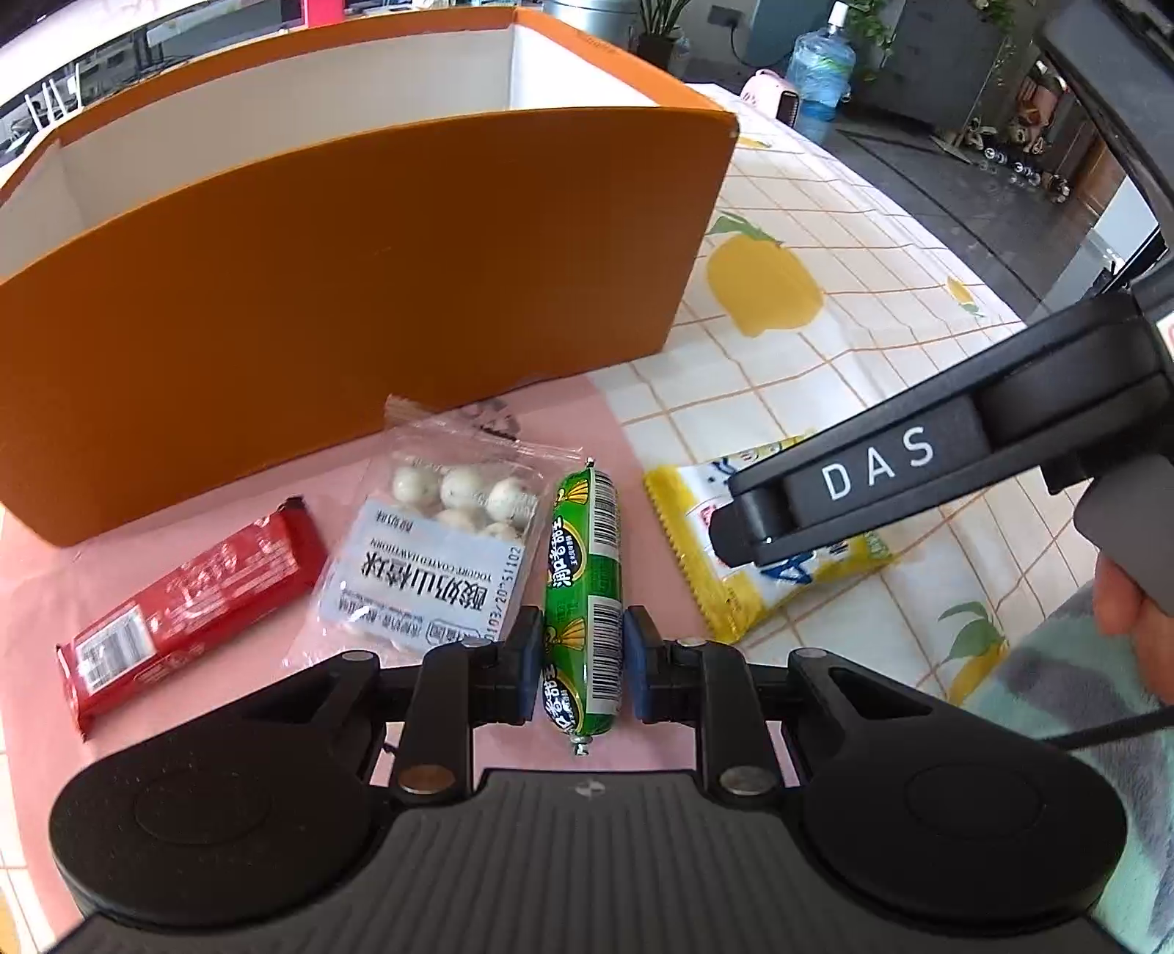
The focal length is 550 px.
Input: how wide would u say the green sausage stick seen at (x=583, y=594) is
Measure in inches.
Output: 0.8
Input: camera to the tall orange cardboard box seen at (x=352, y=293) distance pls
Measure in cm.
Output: 14.1
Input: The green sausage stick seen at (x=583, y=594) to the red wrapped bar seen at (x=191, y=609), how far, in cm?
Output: 12.4
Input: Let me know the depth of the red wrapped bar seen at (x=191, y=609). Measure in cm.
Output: 13.6
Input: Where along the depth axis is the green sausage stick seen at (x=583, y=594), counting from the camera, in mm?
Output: 145
